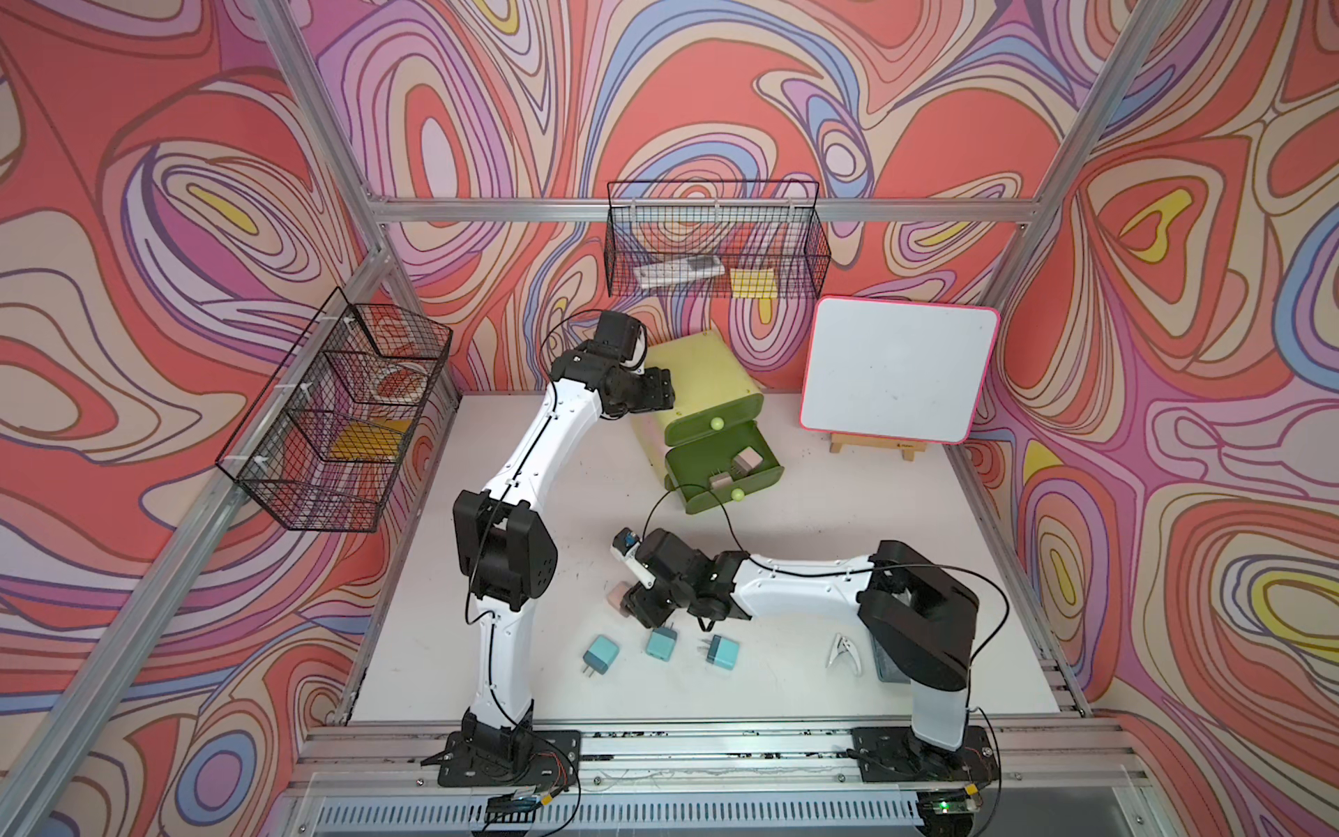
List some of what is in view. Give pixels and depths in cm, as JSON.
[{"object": "teal plug one", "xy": [601, 653], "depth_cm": 83.1}, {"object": "yellow sponge in back basket", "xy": [762, 278], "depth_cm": 91.9}, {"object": "pink framed whiteboard", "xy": [875, 366], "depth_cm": 102.7}, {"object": "small white clip", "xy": [842, 644], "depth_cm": 83.9}, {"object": "yellow item in left basket", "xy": [360, 439], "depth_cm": 72.8}, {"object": "grey box in back basket", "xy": [670, 273], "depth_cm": 90.8}]
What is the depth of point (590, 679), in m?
0.819
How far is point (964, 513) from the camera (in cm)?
101.7
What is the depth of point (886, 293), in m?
1.065
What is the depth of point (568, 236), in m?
0.972
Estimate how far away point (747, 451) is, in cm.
99.1
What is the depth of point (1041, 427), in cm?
92.4
